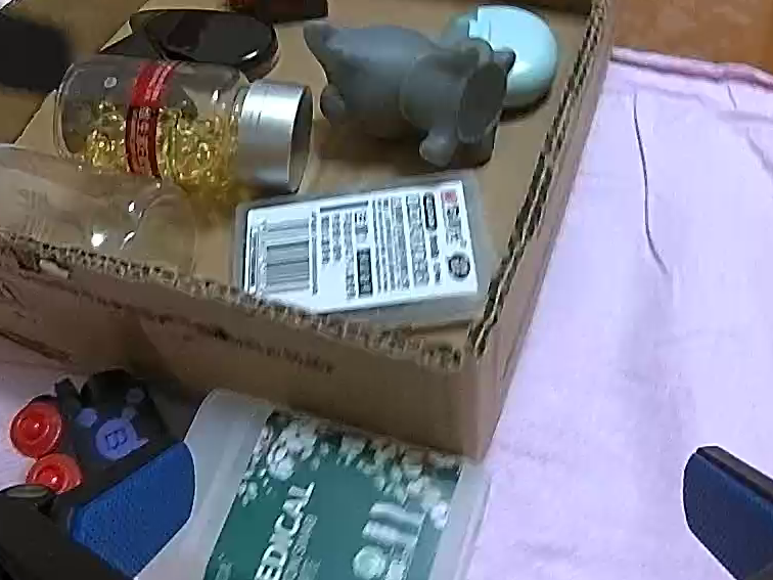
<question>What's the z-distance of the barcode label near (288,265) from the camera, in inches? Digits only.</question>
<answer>9.8</answer>
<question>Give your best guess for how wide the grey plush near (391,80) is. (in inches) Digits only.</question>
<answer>1.6</answer>
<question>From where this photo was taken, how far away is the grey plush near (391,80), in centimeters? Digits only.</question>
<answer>26.2</answer>
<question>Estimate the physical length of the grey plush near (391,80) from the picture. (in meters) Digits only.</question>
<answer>0.064</answer>
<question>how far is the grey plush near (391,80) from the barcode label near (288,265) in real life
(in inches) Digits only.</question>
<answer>2.9</answer>
